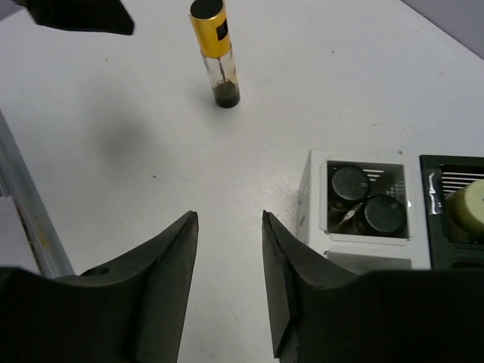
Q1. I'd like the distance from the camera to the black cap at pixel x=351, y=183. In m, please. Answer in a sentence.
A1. The black cap at pixel x=351, y=183 has a depth from the camera of 0.286 m.

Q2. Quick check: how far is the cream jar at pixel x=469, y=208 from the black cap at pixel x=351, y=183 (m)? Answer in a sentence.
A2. In the real scene, the cream jar at pixel x=469, y=208 and the black cap at pixel x=351, y=183 are separated by 0.106 m, point to point.

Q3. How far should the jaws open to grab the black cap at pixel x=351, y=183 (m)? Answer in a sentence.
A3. The physical width of the black cap at pixel x=351, y=183 comes out to 0.037 m.

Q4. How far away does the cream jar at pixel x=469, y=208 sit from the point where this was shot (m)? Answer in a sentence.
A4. The depth of the cream jar at pixel x=469, y=208 is 0.268 m.

